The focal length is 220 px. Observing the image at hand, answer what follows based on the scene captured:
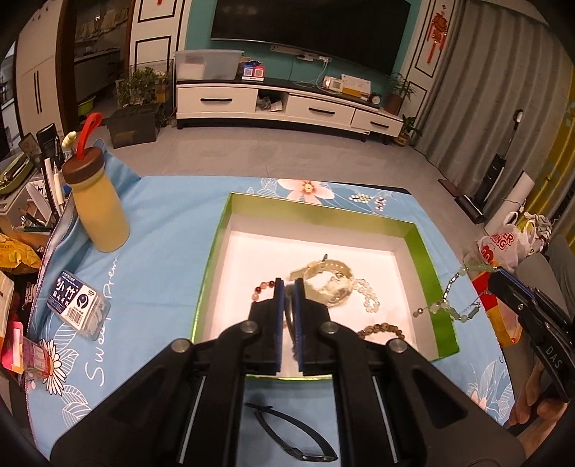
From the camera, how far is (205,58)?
1.109m

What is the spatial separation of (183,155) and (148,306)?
125.7cm

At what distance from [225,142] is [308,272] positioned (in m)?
1.395

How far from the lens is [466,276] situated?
350 mm

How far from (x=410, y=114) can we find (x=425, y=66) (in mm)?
642

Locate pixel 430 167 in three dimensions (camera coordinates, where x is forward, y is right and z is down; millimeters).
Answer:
(2021, 1594, -665)

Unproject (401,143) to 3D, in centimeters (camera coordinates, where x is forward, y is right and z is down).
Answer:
(214.0, 129.2, -96.0)

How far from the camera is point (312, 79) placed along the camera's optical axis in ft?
5.420

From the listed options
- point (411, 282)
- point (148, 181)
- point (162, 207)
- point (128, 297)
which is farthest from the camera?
point (148, 181)

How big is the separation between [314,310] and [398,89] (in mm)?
2481

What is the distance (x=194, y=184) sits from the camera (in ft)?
1.198

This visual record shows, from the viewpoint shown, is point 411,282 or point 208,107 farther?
point 208,107

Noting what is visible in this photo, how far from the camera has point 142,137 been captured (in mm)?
1225

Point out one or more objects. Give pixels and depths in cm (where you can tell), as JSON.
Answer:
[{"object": "small labelled plastic box", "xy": [77, 305]}, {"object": "clear bead bracelet", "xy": [370, 296]}, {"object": "green box", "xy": [424, 251], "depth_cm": 26.9}, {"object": "yellow bottle", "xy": [97, 212], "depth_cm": 20.3}, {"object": "green bead necklace", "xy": [446, 306]}, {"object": "pale watch", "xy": [327, 280]}]

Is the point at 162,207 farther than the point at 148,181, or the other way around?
the point at 148,181

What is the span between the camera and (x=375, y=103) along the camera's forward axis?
1750mm

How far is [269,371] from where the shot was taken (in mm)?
67

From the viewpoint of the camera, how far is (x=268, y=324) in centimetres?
8.3
